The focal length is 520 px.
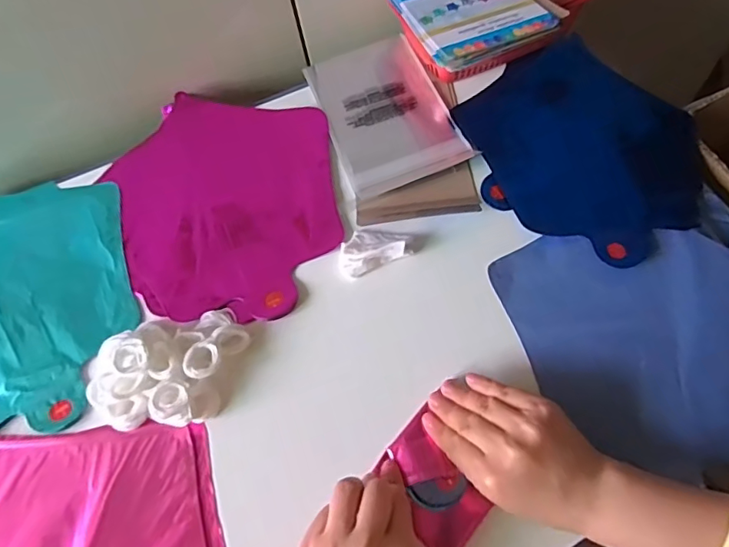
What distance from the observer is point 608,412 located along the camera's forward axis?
40.3 centimetres

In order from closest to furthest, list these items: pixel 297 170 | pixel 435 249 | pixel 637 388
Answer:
1. pixel 637 388
2. pixel 435 249
3. pixel 297 170

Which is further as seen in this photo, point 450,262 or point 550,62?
point 550,62

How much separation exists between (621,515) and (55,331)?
0.457 metres

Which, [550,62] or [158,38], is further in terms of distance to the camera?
[158,38]

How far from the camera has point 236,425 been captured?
432 mm

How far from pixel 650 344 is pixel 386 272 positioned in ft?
0.746

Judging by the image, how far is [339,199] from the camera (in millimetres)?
497

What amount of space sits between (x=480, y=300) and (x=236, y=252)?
0.222 metres

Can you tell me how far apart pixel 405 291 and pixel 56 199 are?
0.361 metres

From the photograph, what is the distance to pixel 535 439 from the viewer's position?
0.340 m

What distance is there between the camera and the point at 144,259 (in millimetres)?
493

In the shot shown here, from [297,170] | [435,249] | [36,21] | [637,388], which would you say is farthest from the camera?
[36,21]

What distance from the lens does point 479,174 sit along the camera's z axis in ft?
1.623

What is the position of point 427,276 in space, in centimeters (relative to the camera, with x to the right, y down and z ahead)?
(5.7, 0.1, 46.0)

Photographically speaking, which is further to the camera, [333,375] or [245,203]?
[245,203]

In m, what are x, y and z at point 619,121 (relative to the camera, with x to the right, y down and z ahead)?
(0.269, -0.160, 0.508)

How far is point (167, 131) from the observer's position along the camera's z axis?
0.559 metres

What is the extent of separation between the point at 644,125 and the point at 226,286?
44.4cm

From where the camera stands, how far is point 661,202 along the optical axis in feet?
1.540

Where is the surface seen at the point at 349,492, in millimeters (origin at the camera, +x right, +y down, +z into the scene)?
(-8, 135, 351)

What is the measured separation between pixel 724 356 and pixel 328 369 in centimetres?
32.0

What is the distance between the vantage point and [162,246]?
19.47 inches
